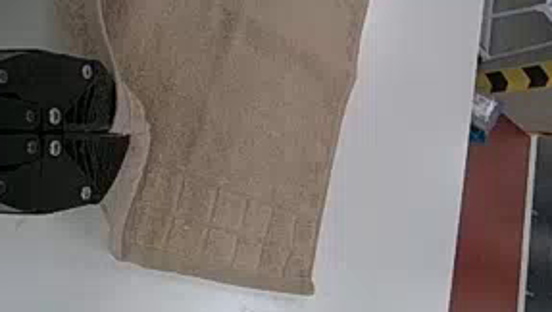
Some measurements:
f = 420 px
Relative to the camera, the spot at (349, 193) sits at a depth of 16.8 inches.
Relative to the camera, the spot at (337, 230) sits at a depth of 16.4 inches.
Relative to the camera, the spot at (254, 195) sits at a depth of 13.8 inches.
